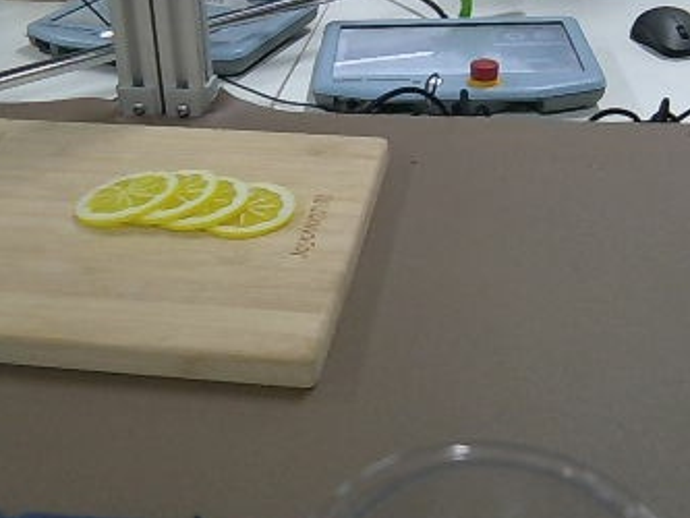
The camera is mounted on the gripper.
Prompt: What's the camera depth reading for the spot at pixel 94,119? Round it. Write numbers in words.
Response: sixty-nine centimetres

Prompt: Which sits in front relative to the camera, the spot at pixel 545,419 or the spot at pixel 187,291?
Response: the spot at pixel 545,419

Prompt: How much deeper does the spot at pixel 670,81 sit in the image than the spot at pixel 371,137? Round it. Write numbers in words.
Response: thirty-five centimetres

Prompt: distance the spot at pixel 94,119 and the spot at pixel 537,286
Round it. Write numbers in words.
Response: thirty-six centimetres

